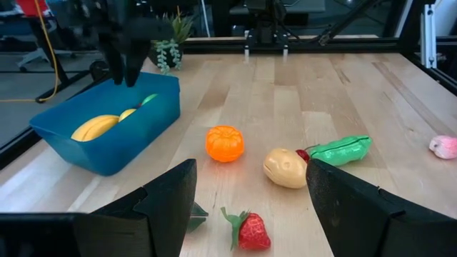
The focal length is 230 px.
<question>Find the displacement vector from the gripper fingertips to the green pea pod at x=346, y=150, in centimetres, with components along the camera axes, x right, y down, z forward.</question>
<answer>13.1, 0.4, 17.0</answer>
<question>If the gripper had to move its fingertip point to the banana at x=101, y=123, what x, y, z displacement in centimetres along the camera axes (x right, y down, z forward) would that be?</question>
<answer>-20.9, -3.0, 24.3</answer>
